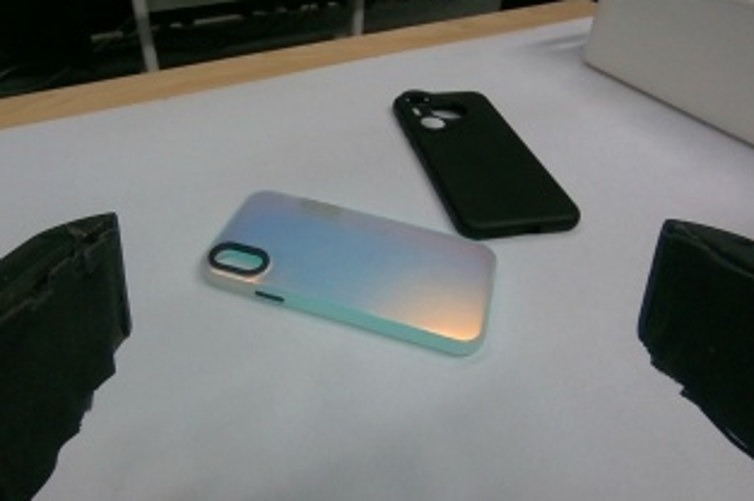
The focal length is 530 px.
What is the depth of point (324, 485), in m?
0.196
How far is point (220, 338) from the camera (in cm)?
24.4
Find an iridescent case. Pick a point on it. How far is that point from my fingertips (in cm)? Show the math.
Where the fingertips would meet: pixel (379, 251), depth ≈ 11.4 cm
Iridescent case: pixel (393, 278), depth ≈ 26.6 cm
Forward = object depth − fingertip depth = 26.6 − 11.4 = 15.2 cm
Right of the fingertips ≈ 2.0 cm
Down from the fingertips ≈ 2.3 cm
Distance = √(forward² + right² + down²) = √(15.2² + 2.0² + 2.3²) = 15.5 cm
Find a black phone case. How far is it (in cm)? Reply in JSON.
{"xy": [502, 196], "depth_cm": 32.0}
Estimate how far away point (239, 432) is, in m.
0.210
